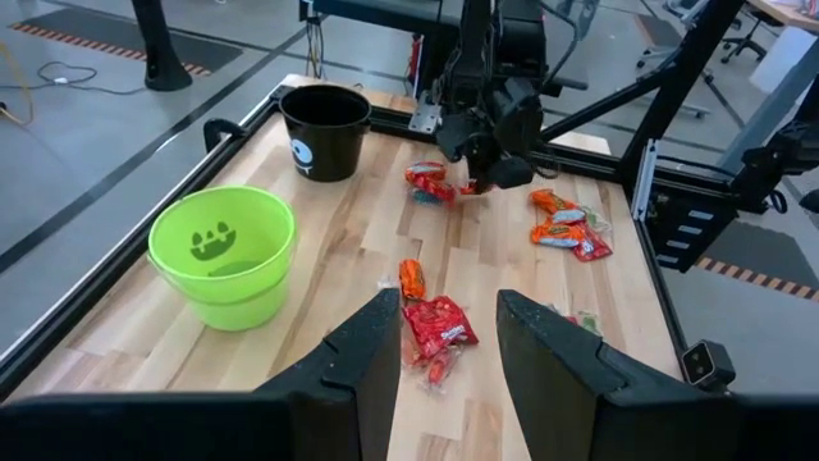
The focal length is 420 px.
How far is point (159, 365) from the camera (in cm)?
44.7
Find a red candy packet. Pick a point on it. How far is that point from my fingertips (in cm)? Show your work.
Where the fingertips would meet: pixel (451, 307), depth ≈ 11.0 cm
Red candy packet: pixel (437, 318), depth ≈ 51.5 cm
Ahead = object depth − fingertip depth = 51.5 − 11.0 = 40.5 cm
Right of the fingertips ≈ 1.9 cm
Down from the fingertips ≈ 8.5 cm
Distance = √(ahead² + right² + down²) = √(40.5² + 1.9² + 8.5²) = 41.4 cm
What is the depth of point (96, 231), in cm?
163.8
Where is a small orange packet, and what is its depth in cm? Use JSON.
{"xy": [411, 275], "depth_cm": 56.3}
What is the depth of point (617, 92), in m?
0.727
